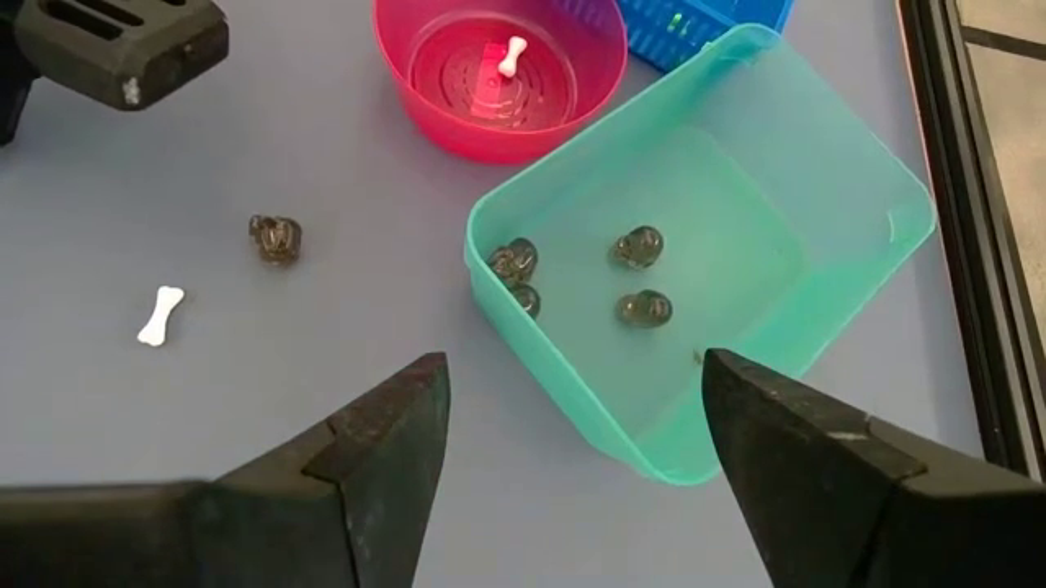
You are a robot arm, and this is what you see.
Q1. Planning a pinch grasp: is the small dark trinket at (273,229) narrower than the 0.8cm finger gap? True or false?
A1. false

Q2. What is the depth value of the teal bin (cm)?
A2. ~30cm

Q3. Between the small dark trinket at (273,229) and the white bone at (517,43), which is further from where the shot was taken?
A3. the white bone

